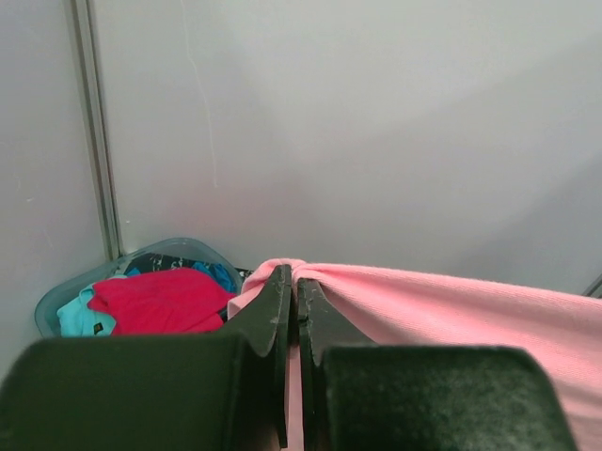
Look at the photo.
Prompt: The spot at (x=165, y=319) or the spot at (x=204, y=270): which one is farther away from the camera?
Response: The spot at (x=204, y=270).

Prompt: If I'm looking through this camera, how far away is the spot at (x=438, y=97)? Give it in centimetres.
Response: 64.8 cm.

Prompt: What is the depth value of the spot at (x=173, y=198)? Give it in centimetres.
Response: 80.7 cm.

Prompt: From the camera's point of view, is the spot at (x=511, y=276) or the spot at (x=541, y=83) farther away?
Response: The spot at (x=511, y=276).

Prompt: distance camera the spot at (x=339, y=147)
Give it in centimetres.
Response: 71.5 cm.

